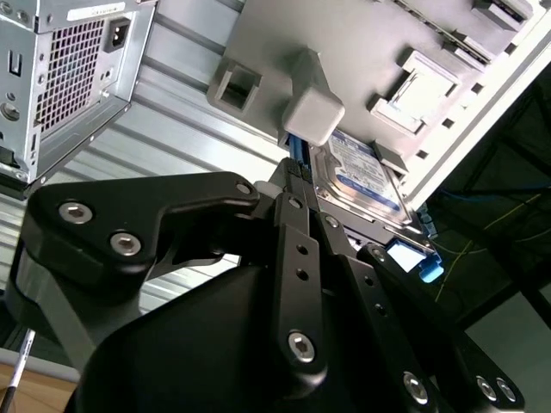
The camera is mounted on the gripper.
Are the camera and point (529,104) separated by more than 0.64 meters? yep
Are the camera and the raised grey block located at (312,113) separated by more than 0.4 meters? nope
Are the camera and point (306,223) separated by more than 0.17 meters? nope
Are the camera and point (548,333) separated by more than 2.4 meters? nope
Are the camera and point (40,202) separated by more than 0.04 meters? yep
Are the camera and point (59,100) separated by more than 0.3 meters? nope
